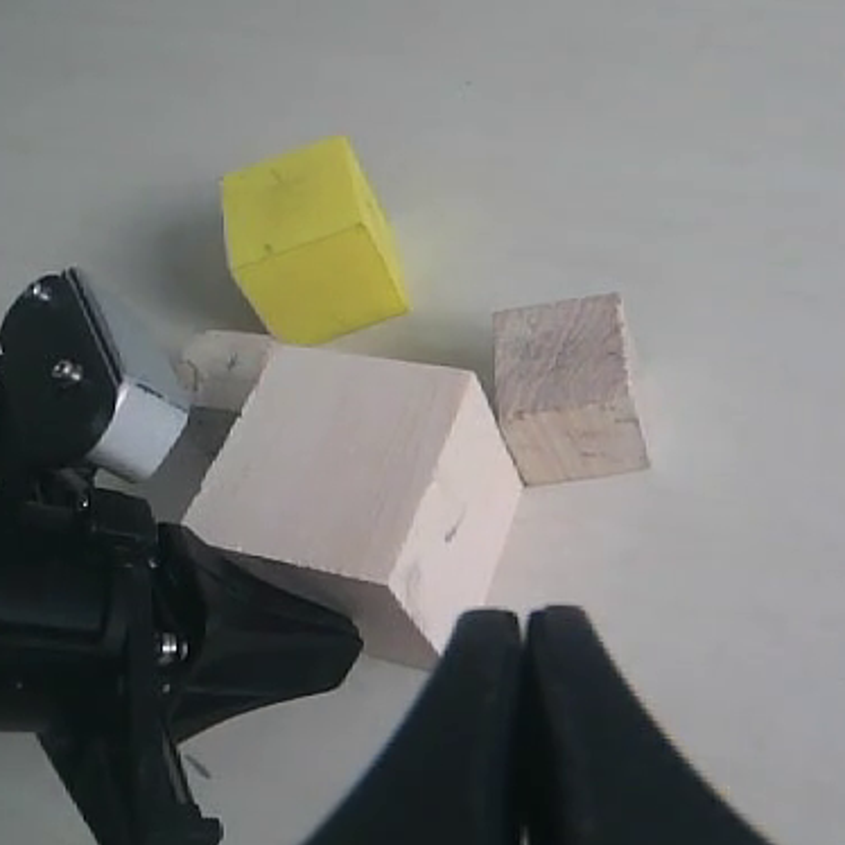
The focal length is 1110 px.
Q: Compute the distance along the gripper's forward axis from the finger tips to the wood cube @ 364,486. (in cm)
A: 22.5 centimeters
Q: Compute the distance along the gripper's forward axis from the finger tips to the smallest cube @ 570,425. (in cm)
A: 27.4 centimeters
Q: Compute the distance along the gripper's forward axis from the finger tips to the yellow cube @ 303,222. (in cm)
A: 35.9 centimeters
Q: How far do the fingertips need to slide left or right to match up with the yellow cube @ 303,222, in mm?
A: left by 83 millimeters
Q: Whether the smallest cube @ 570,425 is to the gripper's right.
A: yes
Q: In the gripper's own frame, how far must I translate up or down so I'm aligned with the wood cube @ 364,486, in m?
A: down by 0.085 meters
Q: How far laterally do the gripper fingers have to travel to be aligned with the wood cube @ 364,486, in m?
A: left by 0.045 meters
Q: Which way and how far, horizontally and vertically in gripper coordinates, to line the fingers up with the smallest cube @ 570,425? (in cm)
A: right by 2.4 centimeters and down by 8.4 centimeters
